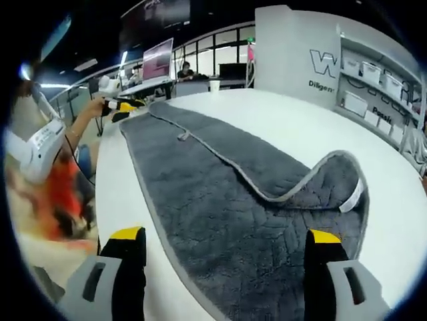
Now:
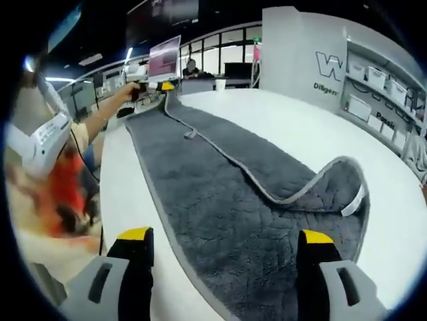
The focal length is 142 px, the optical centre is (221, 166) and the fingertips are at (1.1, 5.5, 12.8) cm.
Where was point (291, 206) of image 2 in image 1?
[285, 204]
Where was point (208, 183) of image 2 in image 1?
[200, 183]
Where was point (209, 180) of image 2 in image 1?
[201, 181]
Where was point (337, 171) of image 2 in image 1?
[333, 165]
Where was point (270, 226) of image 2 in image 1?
[264, 225]
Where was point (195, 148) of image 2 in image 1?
[188, 149]
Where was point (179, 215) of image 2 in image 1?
[170, 216]
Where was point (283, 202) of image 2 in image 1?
[276, 200]
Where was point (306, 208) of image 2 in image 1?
[302, 205]
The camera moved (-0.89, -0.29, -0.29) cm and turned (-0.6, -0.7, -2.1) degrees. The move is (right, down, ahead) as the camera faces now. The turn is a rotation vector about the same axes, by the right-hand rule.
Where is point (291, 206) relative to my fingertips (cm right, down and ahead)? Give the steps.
Match in image 1: (285, 204)
Lens distortion: too large to triangulate
Depth: about 14.9 cm
Right of the camera: about 8.3 cm
Down from the camera: about 4.7 cm
From the fingertips = (right, down, depth) - fingertips = (8.3, 4.7, 14.9) - (1.1, 5.5, 12.8) = (7.2, -0.8, 2.1) cm
Between the fingers? no
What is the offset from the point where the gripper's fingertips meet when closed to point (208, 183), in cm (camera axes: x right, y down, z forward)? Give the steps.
Match in image 1: (200, 183)
Lens distortion: small
Without the rotation = (200, 183) rotated by (0.6, 0.7, 2.1) degrees = (201, 181)
Disparity in x = 201 - 208 = -7 px, too small to triangulate
Depth: about 18.9 cm
Right of the camera = (x - centre x) * depth / focal length = (208 - 221) * 18.9 / 142 = -1.7 cm
Down from the camera = (y - centre y) * depth / focal length = (183 - 166) * 18.9 / 142 = 2.3 cm
From the fingertips = (right, down, depth) - fingertips = (-1.7, 2.3, 18.9) - (1.1, 5.5, 12.8) = (-2.8, -3.2, 6.1) cm
Between the fingers? no
